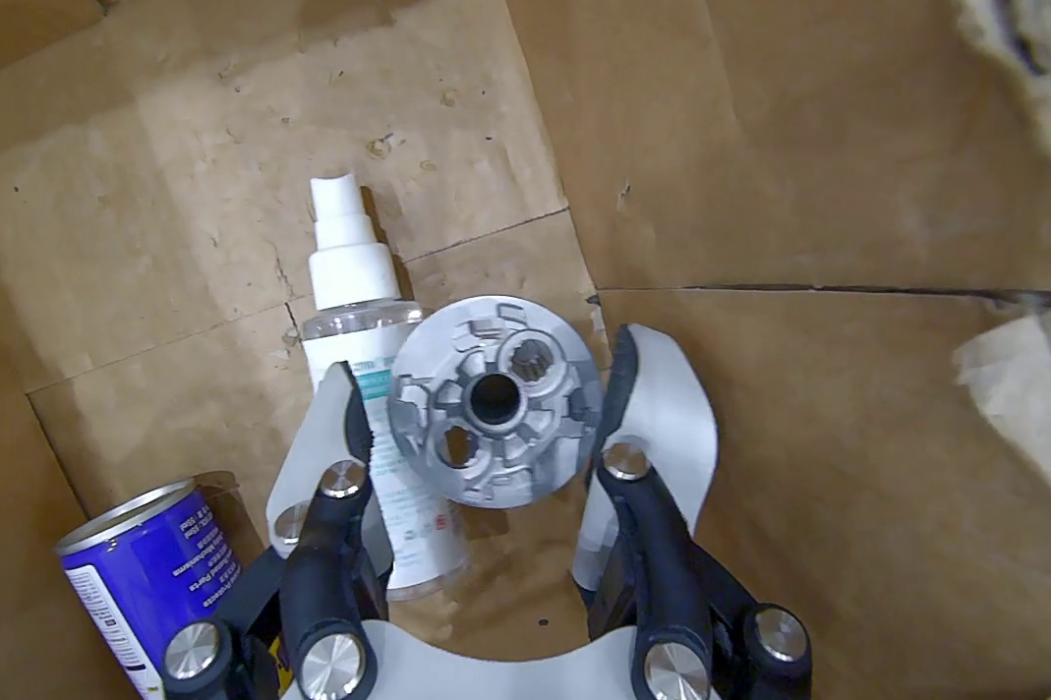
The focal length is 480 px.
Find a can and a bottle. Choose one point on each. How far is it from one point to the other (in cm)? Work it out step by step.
Can: at (152, 564), depth: about 14.6 cm
Bottle: at (363, 322), depth: about 14.1 cm
Gap in the image plane: about 10.0 cm
Depth gap = 14.6 - 14.1 = 0.5 cm
Distance = sqrt(gap in the image plane^2 + depth gap^2) = sqrt(10.0^2 + 0.5^2) = 10.0 cm
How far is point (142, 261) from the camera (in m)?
0.168
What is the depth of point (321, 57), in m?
0.158
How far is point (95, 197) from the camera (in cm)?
16.4
